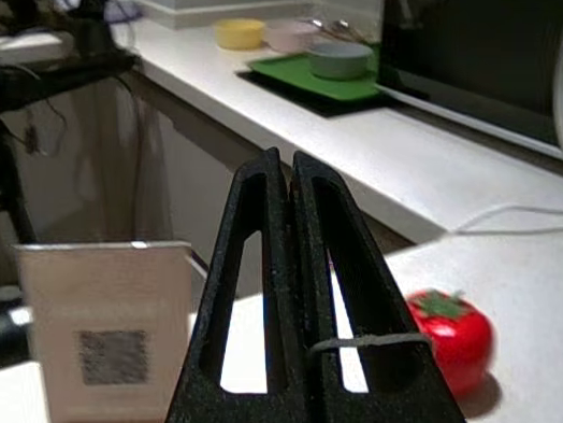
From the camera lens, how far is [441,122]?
1086 millimetres

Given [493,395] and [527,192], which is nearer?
[493,395]

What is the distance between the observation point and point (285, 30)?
1482 mm

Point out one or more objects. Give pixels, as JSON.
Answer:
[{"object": "thin pale thread", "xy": [370, 341]}]

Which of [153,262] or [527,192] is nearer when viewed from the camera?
[153,262]

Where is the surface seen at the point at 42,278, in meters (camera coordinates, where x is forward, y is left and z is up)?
(0.409, 0.143, -0.040)

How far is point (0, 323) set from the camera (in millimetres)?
1169

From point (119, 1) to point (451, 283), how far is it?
1.439 meters

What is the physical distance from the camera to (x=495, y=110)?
0.955 m

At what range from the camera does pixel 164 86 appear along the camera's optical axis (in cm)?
137.4

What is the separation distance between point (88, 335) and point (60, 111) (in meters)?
1.326

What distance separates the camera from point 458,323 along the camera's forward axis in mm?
517

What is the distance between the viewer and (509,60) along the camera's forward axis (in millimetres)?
916

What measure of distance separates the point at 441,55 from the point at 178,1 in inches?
32.66

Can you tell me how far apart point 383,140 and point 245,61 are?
1.550 feet

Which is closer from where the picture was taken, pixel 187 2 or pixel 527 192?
pixel 527 192

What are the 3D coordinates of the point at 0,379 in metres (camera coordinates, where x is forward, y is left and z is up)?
(0.529, 0.219, -0.130)

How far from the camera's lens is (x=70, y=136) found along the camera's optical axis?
5.538ft
